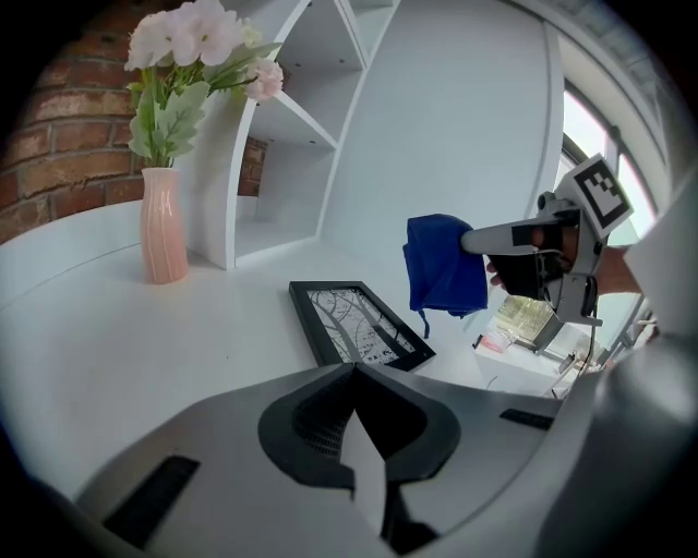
How far is the cloth at <445, 266> from me, looking through this camera?
=> 17.4 cm.
Distance between the spot at pixel <404, 170> and the spot at pixel <232, 215> please
=> 51.8 cm.
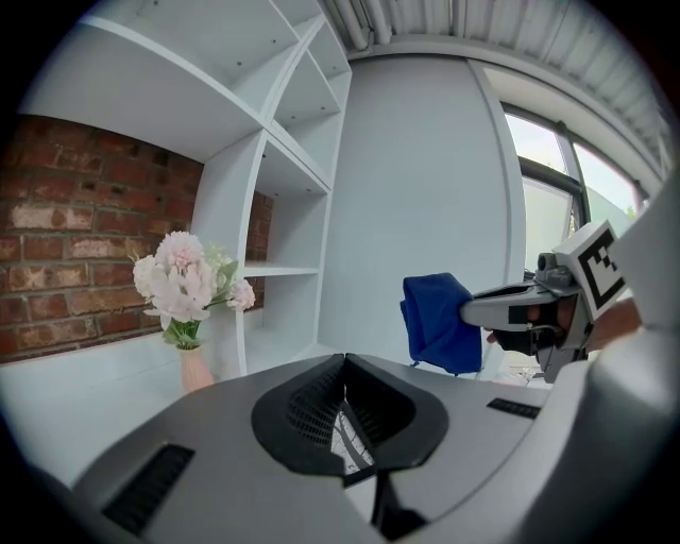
How far is the spot at pixel <437, 189> from me, looking through this camera?
=> 60.4 cm.
Distance between the cloth at <441, 324> and the spot at pixel <299, 253> please
=> 42.9 cm.
